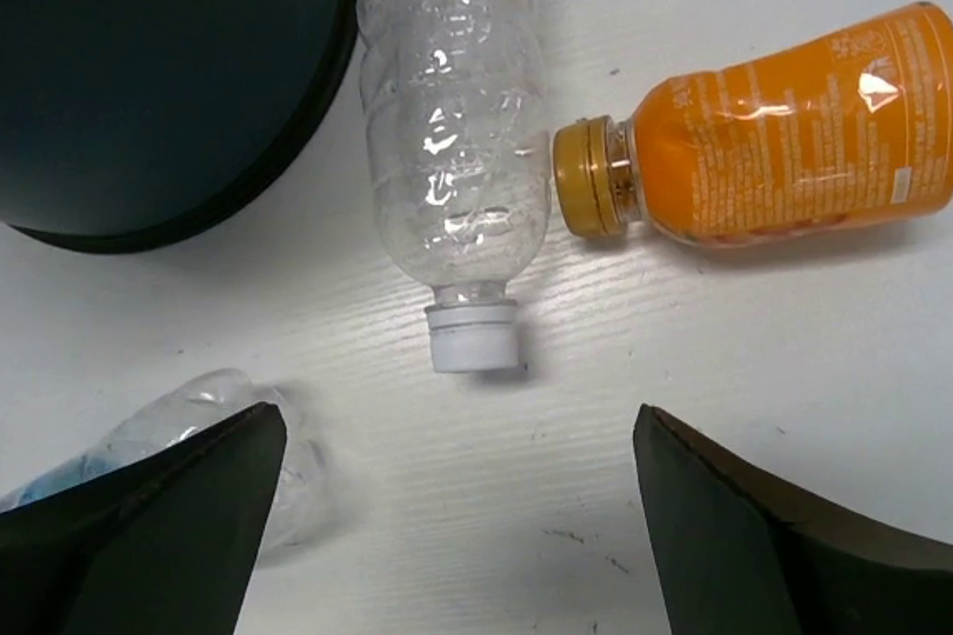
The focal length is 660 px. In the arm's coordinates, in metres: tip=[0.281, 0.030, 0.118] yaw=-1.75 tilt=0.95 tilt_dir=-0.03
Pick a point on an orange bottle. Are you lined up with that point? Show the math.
Orange bottle: at (803, 122)
Spot straight below the gripper: (525, 405)
Gap right in the picture ≈ 0.088 m
Gap up in the picture ≈ 0.083 m
Picture right, in the arm's axes = (cos(yaw), sin(yaw)) = (cos(-1.75), sin(-1.75)) = (-0.178, -0.984)
Picture up, in the arm's axes = (-sin(yaw), cos(yaw)) = (0.984, -0.178)
Move = gap right × picture right + gap up × picture up = 0.088 × (-0.178, -0.984) + 0.083 × (0.984, -0.178) = (0.066, -0.101) m
Target = tip + move = (0.281, 0.030) + (0.066, -0.101) = (0.347, -0.071) m
Length of the move = √(0.066² + (-0.101)²) = 0.121 m
Lined up (within 0.02 m)? 0.121 ≥ 0.02, so no
